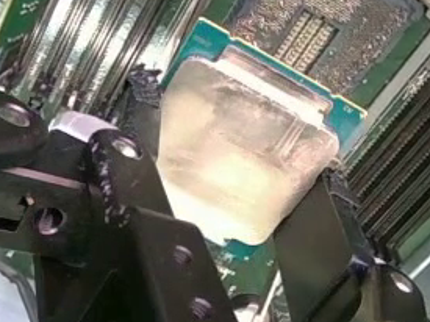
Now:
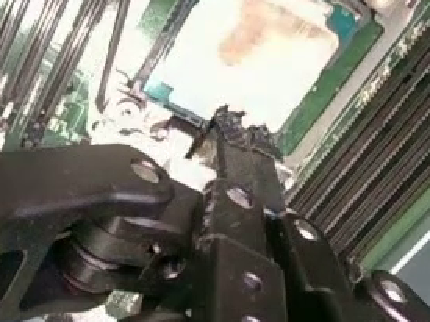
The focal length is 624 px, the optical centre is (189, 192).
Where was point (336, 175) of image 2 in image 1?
[381, 165]
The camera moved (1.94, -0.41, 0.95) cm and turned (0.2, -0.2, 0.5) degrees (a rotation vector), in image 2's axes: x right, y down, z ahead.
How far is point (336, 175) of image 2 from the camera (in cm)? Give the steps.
In image 1: (381, 165)
Lens distortion: small
Corrected for the turn = (381, 165) rotated by (-0.2, 0.2, -0.5) degrees = (383, 165)
Parallax in x = 383 − 336 = 47 px
Pixels from centre = 383 − 189 = 194 px
Depth = (focal length × move right − pixels from centre × move ahead) / parallax = (624 × 1.94 − 194 × 0.95) / 47 = (1210.56 − 184.3) / 47 = 1026.26 / 47 = 21.8 cm
